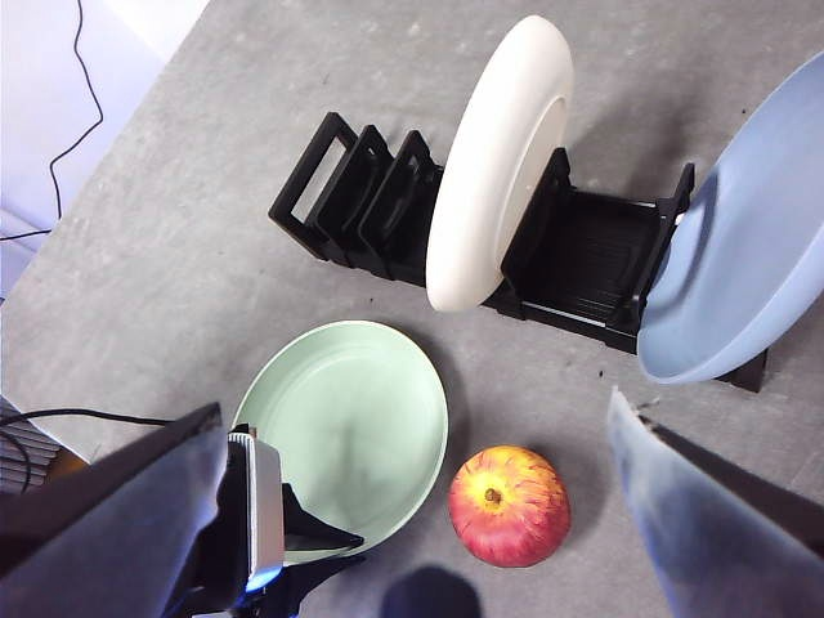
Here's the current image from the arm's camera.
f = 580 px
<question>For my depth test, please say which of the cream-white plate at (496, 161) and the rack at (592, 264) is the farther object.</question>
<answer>rack</answer>
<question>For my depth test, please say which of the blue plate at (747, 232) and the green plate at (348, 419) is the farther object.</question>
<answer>green plate</answer>
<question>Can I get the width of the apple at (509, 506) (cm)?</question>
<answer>7.3</answer>
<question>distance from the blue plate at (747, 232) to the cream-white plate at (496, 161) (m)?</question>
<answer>0.169</answer>
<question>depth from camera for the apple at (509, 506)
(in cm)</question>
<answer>34.6</answer>
